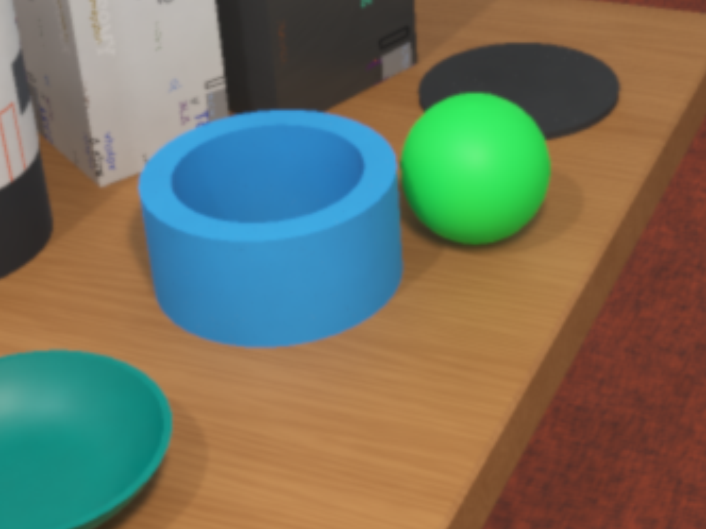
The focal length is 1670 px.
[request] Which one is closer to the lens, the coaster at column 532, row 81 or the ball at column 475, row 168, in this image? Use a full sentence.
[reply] Between the ball at column 475, row 168 and the coaster at column 532, row 81, the nearer to the camera turns out to be the ball.
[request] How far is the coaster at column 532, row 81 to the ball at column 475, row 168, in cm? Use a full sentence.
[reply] The estimated distance from the ball at column 475, row 168 to the coaster at column 532, row 81 is 16.1 cm.
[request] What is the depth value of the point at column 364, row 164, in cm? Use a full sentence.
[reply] The z-distance from the camera to the point at column 364, row 164 is 65.3 cm.
